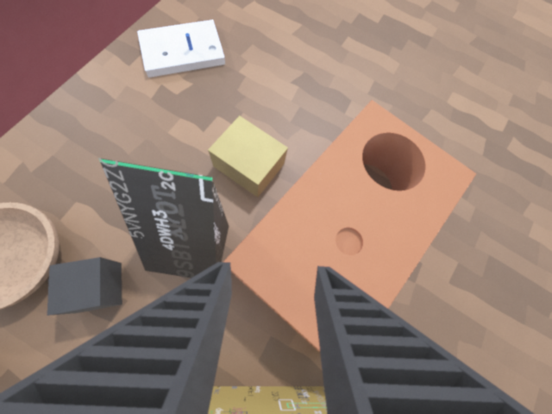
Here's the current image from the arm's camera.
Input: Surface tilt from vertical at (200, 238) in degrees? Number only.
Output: 25
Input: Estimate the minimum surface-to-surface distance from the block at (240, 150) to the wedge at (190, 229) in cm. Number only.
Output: 3.8
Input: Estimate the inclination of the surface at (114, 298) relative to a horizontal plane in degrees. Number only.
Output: 90
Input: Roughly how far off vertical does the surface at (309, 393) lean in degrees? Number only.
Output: 0
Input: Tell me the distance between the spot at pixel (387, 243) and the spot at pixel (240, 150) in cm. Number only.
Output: 14.1
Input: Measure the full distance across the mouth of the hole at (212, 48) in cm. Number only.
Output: 0.9
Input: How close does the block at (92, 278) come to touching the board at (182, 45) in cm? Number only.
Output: 19.5
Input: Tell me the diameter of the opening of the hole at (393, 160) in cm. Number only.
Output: 5.2
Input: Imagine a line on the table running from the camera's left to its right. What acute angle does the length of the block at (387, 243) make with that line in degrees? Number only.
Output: 50
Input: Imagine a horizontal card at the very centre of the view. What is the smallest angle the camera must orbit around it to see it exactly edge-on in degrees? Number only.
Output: 71
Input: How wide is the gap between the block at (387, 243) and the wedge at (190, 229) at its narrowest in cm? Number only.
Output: 0.8
